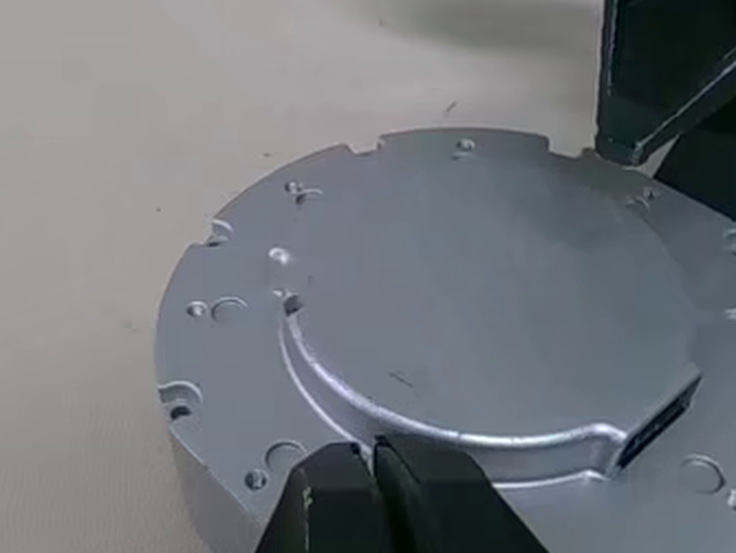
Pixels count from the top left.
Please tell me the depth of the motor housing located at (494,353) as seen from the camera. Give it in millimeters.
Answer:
114 mm
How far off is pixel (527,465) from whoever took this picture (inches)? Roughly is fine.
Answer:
4 in
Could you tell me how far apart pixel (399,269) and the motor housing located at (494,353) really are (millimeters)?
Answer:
19 mm
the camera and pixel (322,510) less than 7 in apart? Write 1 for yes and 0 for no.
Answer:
1
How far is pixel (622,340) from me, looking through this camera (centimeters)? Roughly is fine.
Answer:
12 cm
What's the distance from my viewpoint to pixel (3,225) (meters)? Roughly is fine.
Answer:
0.18 m
